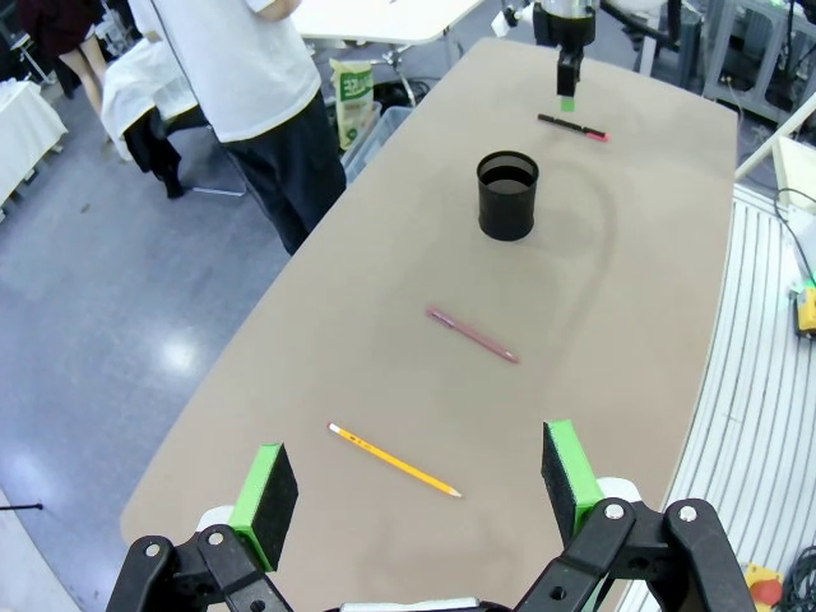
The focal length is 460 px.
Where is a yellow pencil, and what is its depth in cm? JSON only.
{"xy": [341, 432], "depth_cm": 54.5}
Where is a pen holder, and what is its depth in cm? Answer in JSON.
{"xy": [508, 172], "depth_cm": 62.2}
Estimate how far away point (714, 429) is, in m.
0.596
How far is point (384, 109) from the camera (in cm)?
220.1
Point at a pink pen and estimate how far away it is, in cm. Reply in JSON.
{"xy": [435, 313], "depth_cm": 60.9}
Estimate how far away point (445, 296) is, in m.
0.623
